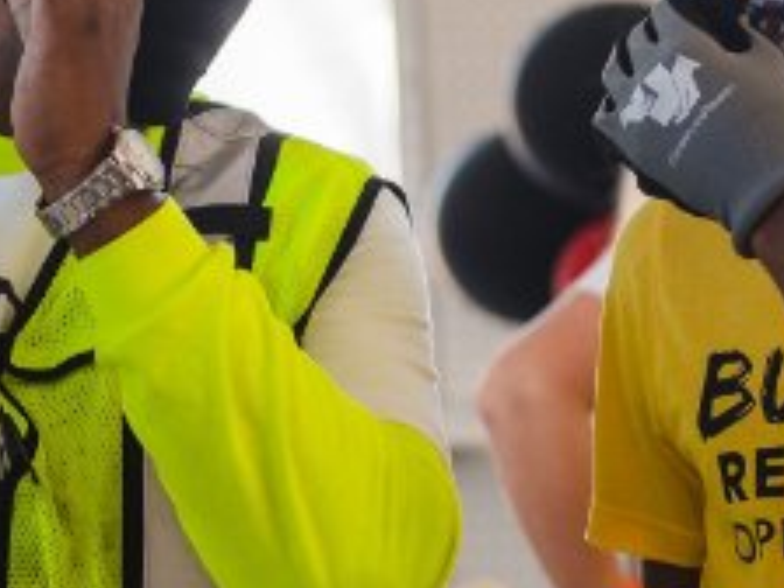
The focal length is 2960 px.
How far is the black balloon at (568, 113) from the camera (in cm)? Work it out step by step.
Edge pixels: (619, 0), (588, 208)
Physical size ≈ 33.6 cm
Size in pixels = sqrt((619 - 588)^2 + (208 - 0)^2) = 210 px
Distance from the camera = focal length * physical size / size in pixels = 2960 * 33.6 / 210 = 473.6 cm
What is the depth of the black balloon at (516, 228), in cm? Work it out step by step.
Edge pixels: (442, 190), (556, 289)
Physical size ≈ 24.8 cm
Size in pixels = sqrt((556 - 442)^2 + (289 - 190)^2) = 151 px
Distance from the camera = focal length * physical size / size in pixels = 2960 * 24.8 / 151 = 486.1 cm
